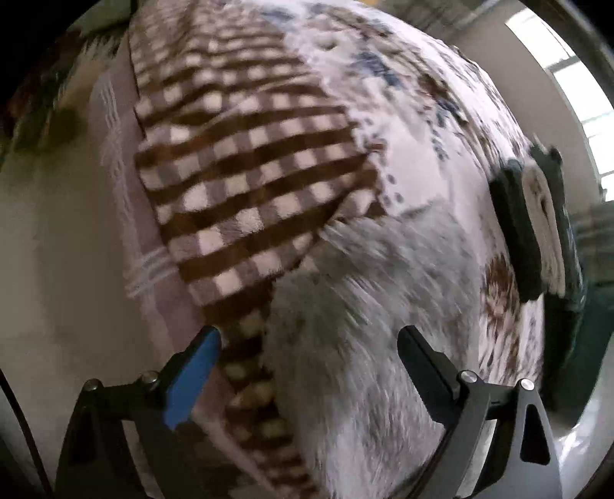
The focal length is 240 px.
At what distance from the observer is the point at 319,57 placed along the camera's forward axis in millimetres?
206

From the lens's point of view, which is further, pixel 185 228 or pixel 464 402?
pixel 185 228

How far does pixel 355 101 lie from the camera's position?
0.682 ft

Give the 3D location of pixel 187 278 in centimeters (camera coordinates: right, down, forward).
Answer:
(-7.5, 1.2, 13.3)

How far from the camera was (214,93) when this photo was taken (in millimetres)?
143

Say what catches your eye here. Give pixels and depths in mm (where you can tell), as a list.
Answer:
- brown checked blanket (250, 172): 151 mm
- window (576, 96)

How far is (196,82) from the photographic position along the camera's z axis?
138 mm

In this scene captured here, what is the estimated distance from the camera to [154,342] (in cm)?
12.3

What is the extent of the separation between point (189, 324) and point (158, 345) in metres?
0.03

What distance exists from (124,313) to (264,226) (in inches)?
4.41

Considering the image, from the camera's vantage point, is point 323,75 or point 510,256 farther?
point 510,256

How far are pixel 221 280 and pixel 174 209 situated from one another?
5.7cm

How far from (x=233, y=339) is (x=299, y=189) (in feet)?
0.36

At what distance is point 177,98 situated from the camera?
0.440 ft

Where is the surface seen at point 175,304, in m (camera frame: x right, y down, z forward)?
(-0.087, 0.029, 0.135)

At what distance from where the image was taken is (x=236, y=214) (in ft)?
0.48

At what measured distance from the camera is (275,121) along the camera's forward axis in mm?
161

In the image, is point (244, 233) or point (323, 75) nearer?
point (244, 233)
